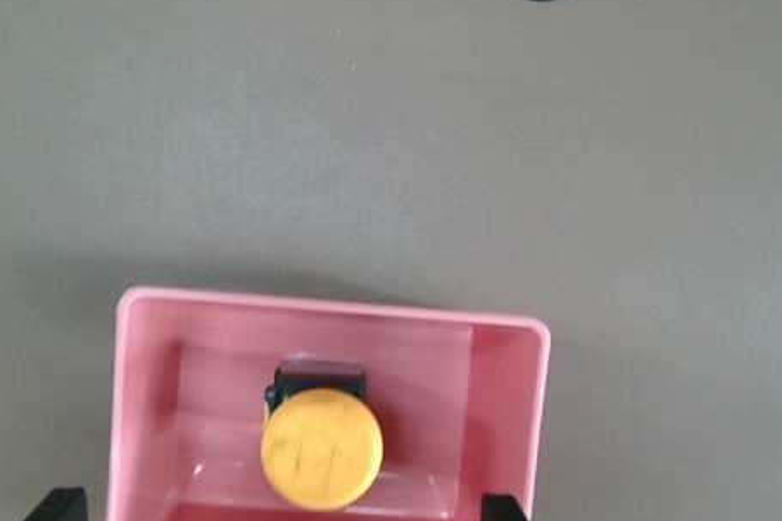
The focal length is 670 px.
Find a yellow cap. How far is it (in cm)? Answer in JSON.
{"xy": [323, 440], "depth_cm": 21.1}
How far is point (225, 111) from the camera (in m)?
0.285
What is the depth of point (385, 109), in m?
0.287
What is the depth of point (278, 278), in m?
0.289
